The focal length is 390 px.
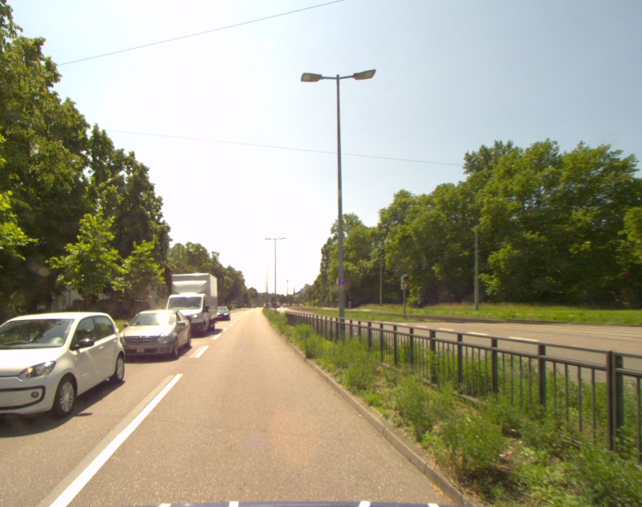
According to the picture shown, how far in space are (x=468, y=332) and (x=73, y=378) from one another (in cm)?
2029

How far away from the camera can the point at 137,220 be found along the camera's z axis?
34279 millimetres

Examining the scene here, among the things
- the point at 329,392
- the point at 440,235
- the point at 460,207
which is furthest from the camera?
the point at 460,207

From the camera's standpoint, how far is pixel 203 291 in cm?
2004

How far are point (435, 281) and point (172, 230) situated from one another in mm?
45765

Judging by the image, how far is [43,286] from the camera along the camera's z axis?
22.4 m

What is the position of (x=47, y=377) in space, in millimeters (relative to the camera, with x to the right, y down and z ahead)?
(-3590, 1592, 4310)

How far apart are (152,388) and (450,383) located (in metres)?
5.33

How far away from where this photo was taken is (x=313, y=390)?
7.17 meters

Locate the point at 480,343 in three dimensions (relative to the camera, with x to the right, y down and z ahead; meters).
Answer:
(5.99, 3.63, 16.79)

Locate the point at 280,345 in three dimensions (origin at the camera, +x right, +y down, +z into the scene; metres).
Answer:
(-1.71, 3.62, 15.13)

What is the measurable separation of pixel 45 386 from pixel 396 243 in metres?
70.1

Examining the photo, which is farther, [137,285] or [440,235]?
[440,235]

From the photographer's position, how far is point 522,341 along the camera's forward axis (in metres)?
17.4

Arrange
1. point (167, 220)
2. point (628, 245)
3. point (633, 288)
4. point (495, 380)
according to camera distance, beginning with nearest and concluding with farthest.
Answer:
1. point (495, 380)
2. point (167, 220)
3. point (628, 245)
4. point (633, 288)

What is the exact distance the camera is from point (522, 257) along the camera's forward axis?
57737 millimetres

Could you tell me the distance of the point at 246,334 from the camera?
20338 mm

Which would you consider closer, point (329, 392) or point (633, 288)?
point (329, 392)

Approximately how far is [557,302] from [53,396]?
63.1m

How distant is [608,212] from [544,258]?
32.3ft

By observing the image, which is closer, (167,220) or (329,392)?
(329,392)

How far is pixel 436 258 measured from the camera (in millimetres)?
71257

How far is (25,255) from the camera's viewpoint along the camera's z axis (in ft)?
74.8
